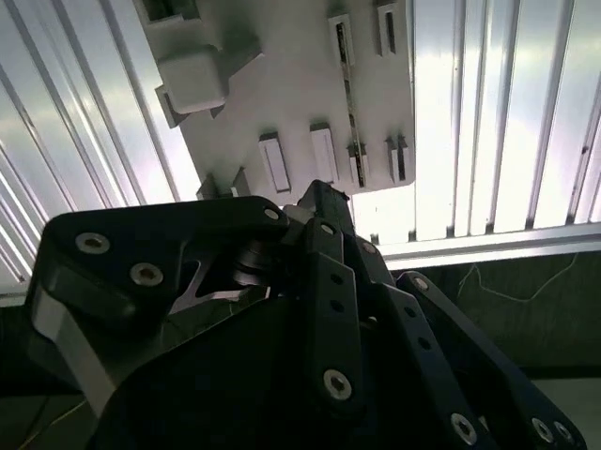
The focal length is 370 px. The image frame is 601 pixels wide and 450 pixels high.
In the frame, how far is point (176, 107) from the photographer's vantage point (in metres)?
0.194

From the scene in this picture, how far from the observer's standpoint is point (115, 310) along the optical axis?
69 millimetres

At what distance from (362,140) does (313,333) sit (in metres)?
0.285

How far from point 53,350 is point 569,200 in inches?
17.06

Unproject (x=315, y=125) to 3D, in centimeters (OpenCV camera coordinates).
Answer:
(1.4, -8.6, 33.1)

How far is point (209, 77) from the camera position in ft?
0.605

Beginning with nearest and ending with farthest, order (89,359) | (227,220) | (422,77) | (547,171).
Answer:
(89,359)
(227,220)
(422,77)
(547,171)

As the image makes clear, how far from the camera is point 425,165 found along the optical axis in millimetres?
355

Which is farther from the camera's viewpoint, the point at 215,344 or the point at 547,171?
the point at 547,171

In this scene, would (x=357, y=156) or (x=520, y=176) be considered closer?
(x=357, y=156)

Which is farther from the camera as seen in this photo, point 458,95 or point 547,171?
point 547,171

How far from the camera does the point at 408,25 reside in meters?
0.295

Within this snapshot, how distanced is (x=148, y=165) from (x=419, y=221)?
0.282 metres

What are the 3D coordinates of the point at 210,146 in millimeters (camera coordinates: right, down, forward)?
(-83, -71, 348)

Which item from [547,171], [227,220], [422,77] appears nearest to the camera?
[227,220]

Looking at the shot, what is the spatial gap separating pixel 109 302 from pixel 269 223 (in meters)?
0.052

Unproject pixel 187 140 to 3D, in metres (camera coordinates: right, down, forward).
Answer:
(-0.104, -0.077, 0.346)

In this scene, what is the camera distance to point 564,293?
57.26 inches

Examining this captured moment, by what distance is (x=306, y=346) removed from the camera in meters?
0.071

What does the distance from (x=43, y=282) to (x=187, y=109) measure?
0.142m

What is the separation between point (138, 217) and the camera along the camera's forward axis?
8.7cm

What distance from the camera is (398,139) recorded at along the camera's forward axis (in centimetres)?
33.2

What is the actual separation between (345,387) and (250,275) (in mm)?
53
